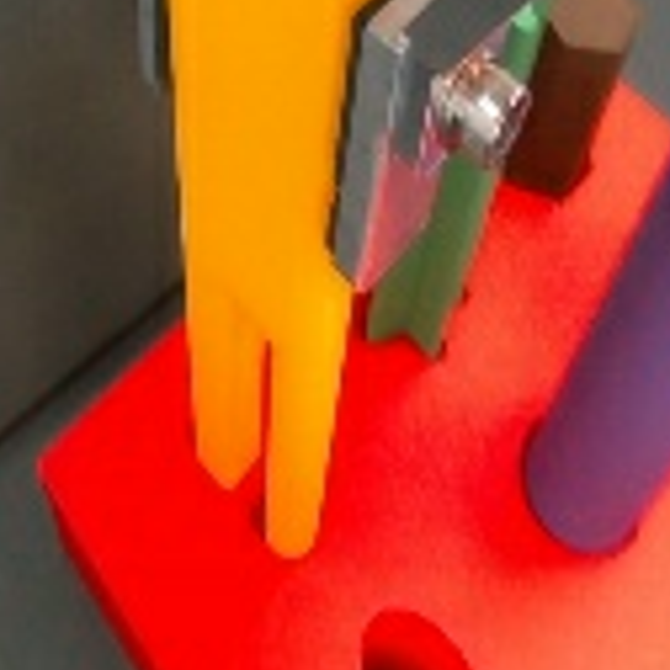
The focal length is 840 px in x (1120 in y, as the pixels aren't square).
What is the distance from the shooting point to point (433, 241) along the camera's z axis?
0.237 m

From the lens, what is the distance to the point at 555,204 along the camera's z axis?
29.5 cm

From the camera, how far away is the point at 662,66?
402 millimetres

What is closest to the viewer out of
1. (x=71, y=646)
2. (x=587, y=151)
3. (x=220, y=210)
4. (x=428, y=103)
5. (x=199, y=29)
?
(x=428, y=103)

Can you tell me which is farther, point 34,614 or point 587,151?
point 587,151

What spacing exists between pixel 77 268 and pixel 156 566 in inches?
4.01

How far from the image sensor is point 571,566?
241mm

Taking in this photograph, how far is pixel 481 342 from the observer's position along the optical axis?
10.59 inches

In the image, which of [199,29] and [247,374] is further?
[247,374]

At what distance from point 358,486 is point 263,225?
0.339 feet

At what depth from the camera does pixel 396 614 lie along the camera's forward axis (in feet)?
0.764

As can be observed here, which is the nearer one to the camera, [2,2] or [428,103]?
[428,103]

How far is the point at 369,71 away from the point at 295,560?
14.1 centimetres

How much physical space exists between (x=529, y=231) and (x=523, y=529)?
0.267 ft

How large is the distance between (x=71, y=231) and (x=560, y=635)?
0.186m

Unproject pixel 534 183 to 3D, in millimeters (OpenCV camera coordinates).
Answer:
(67, -39, 292)

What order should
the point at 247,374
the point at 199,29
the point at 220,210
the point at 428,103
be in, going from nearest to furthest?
1. the point at 428,103
2. the point at 199,29
3. the point at 220,210
4. the point at 247,374

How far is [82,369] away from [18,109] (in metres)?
0.076

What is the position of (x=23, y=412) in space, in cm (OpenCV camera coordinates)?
(-11.2, 2.1, 28.9)

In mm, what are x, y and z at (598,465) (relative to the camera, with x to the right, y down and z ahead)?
(64, 24, 216)

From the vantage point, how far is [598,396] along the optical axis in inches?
8.07

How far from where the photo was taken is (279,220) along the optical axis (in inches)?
5.92

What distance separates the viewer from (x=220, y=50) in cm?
13.8
